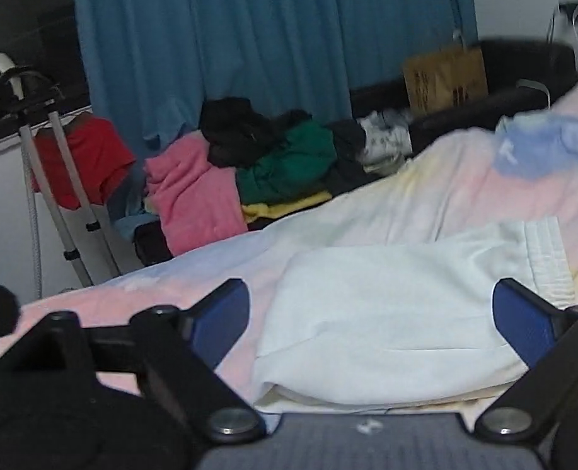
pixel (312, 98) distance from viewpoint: 1.95 meters
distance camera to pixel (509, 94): 1.23 meters
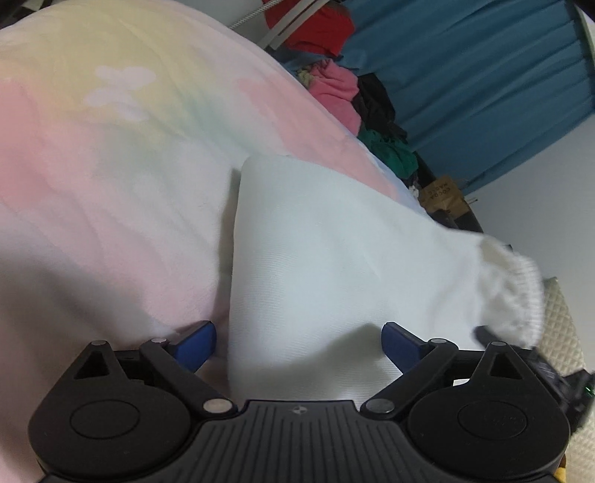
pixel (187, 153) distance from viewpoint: 0.20 meters
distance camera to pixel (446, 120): 1.60 meters
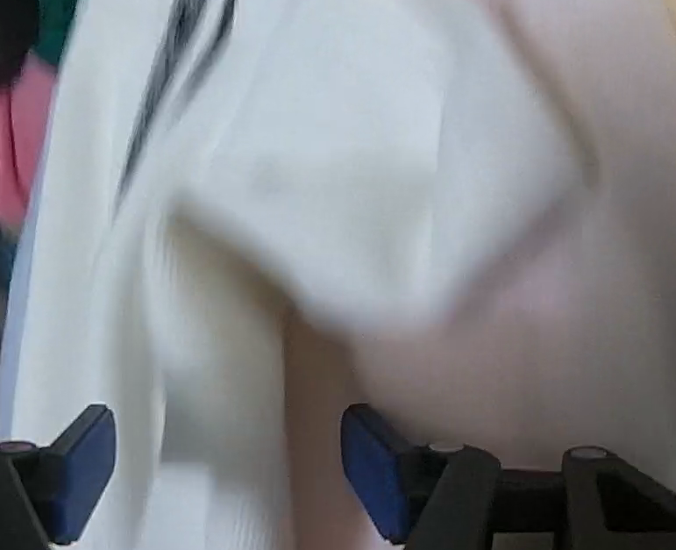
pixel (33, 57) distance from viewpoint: 0.99 meters
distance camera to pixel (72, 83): 0.31 meters
